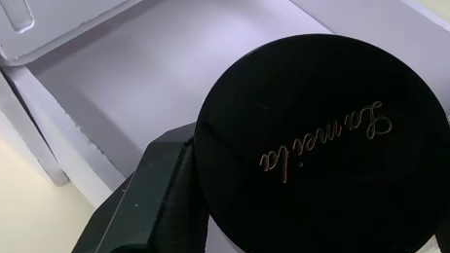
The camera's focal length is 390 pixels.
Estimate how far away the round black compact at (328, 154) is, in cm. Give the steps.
True span ≈ 5.0 cm
Opposite edges: (212, 217), (436, 98)
Span in pixels = √((436 - 212)² + (217 - 98)²) = 254 px
Depth = focal length · true span / span in pixels = 390 · 5.0 / 254 = 7.7 cm
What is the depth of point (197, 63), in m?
0.170
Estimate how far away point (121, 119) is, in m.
0.147
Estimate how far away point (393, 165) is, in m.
0.074
